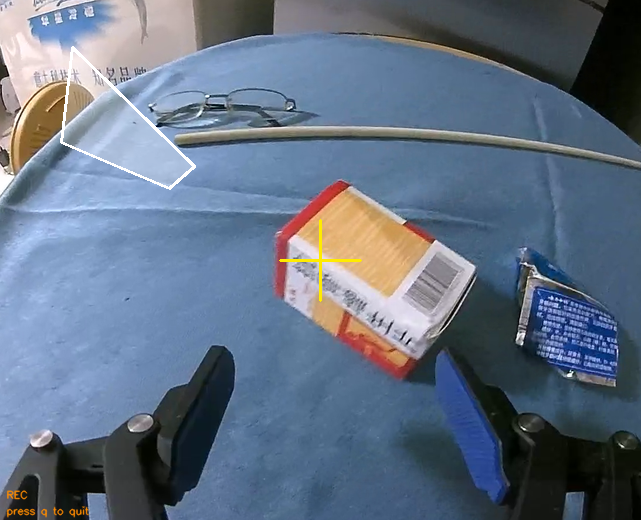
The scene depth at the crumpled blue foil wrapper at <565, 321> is 162 mm.
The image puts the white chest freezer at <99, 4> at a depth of 646 mm.
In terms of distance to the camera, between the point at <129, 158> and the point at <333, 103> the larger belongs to the point at <333, 103>.
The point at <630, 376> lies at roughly 163 mm from the camera.
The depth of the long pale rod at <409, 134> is 281 mm.
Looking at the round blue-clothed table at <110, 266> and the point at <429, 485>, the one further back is the round blue-clothed table at <110, 266>.
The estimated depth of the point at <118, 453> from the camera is 62 mm.
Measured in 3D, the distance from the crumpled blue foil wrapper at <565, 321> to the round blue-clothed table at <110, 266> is 261 mm.
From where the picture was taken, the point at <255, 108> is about 286 mm away.
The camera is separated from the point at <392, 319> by 138 mm.
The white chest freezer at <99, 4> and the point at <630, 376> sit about 1212 mm from each other.
